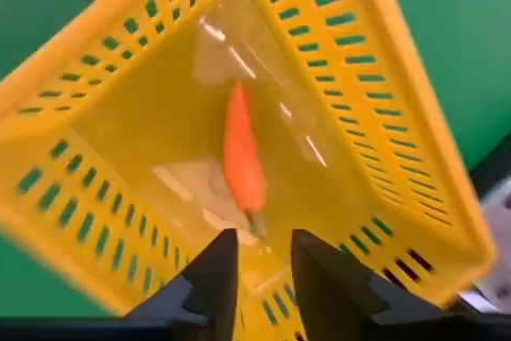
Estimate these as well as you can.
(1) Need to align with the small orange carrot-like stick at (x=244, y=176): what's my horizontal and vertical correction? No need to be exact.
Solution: 8 mm to the left, then 10 mm up
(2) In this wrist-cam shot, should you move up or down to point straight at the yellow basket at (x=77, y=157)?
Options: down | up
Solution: up
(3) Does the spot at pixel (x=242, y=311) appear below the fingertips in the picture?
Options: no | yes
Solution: yes
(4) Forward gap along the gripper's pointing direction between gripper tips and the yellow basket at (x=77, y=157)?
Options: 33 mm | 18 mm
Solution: 33 mm
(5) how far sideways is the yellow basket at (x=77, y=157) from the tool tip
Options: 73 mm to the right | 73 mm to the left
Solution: 73 mm to the left
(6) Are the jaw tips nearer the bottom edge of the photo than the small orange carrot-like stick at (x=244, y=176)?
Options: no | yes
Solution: yes
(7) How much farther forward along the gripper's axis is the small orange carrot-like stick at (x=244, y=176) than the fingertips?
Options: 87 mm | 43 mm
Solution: 43 mm
